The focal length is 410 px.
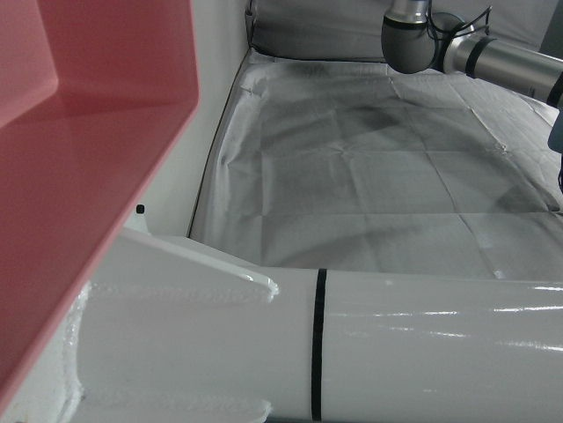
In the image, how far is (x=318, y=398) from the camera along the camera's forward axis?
294 millimetres

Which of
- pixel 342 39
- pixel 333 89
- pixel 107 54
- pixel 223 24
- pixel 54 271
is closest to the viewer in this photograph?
pixel 54 271

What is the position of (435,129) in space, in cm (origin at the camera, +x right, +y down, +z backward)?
(36.4, -19.6, -97.0)

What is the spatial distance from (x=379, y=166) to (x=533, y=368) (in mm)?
595

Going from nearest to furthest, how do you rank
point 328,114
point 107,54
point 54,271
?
point 54,271 → point 107,54 → point 328,114

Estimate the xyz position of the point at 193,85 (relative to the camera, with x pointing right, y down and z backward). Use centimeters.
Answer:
(-6.3, -8.9, -28.7)

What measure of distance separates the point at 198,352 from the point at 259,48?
1.18 meters

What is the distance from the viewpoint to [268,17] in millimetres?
1288

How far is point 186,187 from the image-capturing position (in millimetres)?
647

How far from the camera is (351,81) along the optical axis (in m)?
1.17

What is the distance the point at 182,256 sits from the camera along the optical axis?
298 mm

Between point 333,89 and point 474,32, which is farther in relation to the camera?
point 333,89

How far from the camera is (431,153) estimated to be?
88.8 centimetres

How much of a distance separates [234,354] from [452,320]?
6.42 inches

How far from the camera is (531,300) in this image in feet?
1.02

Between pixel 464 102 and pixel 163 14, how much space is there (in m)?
1.01

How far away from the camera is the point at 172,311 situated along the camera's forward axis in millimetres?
305

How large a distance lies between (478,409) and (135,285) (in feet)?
0.88

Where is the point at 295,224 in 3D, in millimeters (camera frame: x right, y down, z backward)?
(21, 23, -705)

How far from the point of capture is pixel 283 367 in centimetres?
29.4

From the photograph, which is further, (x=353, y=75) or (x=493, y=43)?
(x=353, y=75)

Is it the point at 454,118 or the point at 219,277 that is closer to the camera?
the point at 219,277

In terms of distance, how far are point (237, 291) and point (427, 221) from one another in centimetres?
51.1
